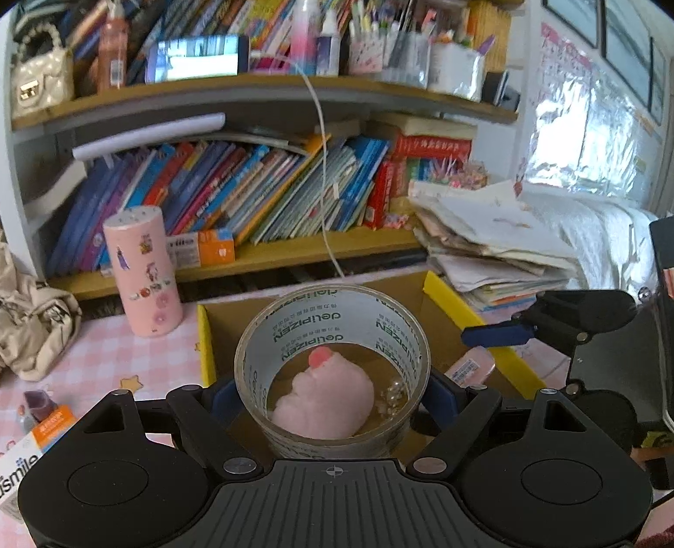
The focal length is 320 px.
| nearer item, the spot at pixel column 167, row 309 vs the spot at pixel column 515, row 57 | spot at pixel column 167, row 309 |
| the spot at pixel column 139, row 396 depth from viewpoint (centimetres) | 29.8 |
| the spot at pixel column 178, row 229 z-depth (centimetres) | 48.7 |
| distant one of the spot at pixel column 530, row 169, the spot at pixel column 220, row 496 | spot at pixel column 530, row 169 |
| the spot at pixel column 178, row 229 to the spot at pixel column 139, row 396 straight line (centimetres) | 28.5 |
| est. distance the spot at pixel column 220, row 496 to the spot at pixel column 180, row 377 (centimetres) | 33.6 |
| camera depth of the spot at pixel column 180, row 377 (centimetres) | 33.2 |
